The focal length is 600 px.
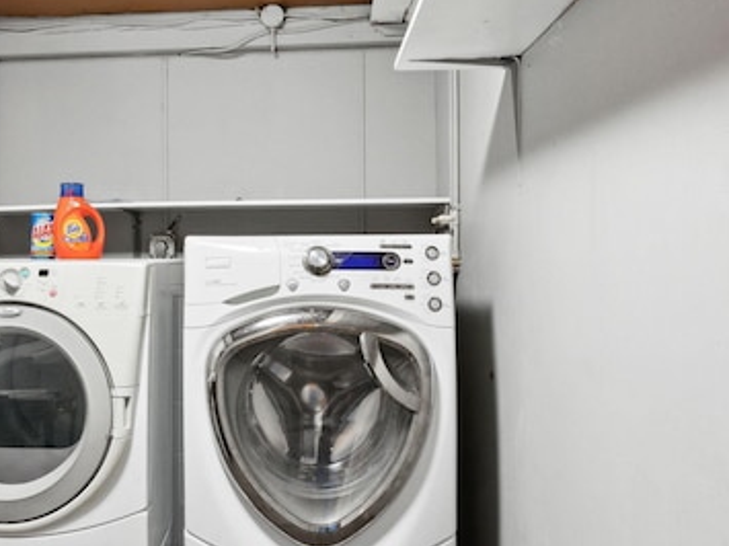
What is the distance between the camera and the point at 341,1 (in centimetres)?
248

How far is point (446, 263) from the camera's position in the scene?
62.9 inches

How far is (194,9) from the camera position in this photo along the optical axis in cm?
246

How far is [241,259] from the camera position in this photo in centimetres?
154

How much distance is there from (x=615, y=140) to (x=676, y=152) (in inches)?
6.9

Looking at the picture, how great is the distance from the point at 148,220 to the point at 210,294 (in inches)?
45.0

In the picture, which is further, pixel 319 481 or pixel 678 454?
pixel 319 481

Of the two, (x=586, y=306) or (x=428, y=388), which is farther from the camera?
(x=428, y=388)

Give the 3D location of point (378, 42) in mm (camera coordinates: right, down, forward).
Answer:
(47, -983, 2557)

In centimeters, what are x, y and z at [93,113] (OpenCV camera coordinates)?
(-120, -71, 248)

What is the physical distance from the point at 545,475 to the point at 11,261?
1.46 metres

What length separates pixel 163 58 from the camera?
8.22 ft

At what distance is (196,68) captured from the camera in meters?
2.52

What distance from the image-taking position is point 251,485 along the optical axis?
59.4 inches

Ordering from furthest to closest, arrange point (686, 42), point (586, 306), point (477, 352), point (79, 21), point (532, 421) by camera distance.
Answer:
1. point (79, 21)
2. point (477, 352)
3. point (532, 421)
4. point (586, 306)
5. point (686, 42)

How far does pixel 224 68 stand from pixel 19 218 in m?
1.13

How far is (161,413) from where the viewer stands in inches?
66.9

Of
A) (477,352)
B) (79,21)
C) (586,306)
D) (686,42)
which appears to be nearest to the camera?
(686,42)

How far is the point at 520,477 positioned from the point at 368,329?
504 millimetres

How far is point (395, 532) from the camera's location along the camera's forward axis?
1556 mm

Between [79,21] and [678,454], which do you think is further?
[79,21]

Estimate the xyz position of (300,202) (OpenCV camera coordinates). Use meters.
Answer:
(-0.26, -0.28, 2.29)

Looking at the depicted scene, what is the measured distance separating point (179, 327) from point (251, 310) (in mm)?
534
